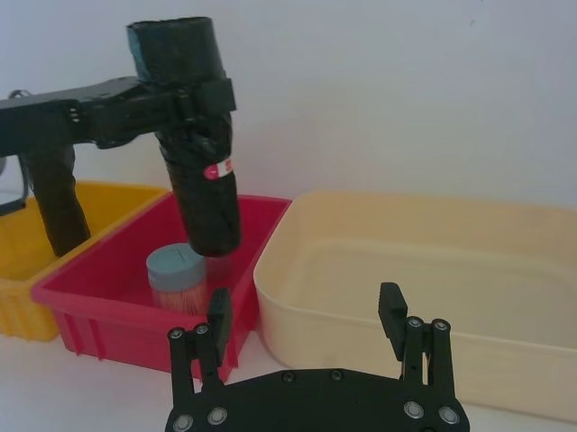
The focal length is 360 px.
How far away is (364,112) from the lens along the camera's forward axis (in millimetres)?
451

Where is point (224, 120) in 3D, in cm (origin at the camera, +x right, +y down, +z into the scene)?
(-4.6, -6.7, 24.8)

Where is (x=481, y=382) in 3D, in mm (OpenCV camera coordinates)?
(141, 123, 258)

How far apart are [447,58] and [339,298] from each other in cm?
29.3

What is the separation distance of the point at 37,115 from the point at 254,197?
0.957ft

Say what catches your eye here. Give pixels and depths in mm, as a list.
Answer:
- cream tub [414, 269]: 433 mm

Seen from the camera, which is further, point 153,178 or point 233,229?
point 153,178

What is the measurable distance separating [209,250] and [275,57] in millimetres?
286

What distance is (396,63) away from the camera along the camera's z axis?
0.411 metres

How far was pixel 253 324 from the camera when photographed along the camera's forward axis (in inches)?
13.67

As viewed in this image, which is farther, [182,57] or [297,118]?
[297,118]

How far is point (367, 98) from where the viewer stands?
1.450 ft

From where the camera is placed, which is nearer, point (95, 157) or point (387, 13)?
point (387, 13)

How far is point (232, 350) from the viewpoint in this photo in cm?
29.6

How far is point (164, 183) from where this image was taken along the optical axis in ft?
1.827

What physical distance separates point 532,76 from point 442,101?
0.091 metres

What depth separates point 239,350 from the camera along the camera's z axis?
1.046ft

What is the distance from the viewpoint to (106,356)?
31.5cm
